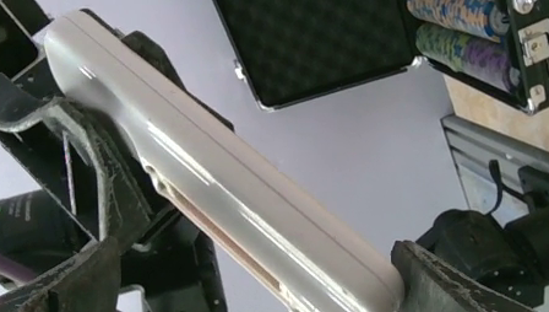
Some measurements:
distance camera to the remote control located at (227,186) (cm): 13.5
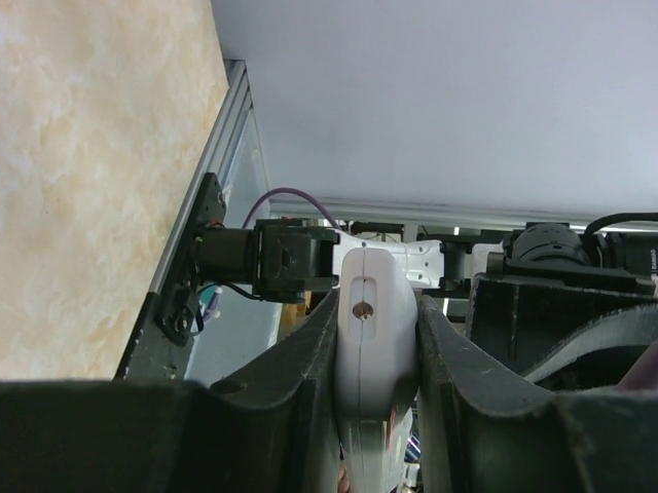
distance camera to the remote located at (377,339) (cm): 10.5
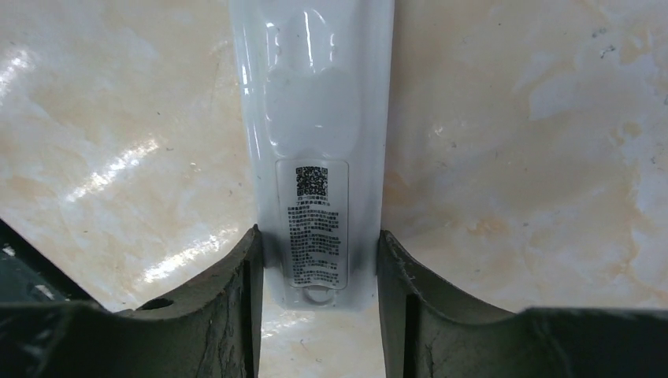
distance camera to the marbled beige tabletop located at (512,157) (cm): 12.8
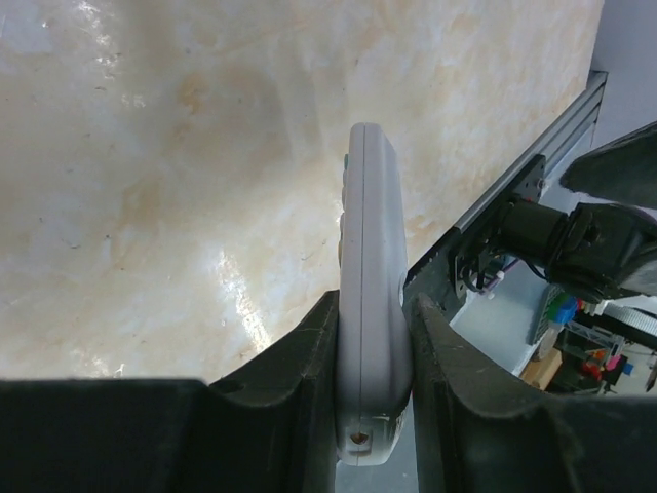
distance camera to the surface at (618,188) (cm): 15.7
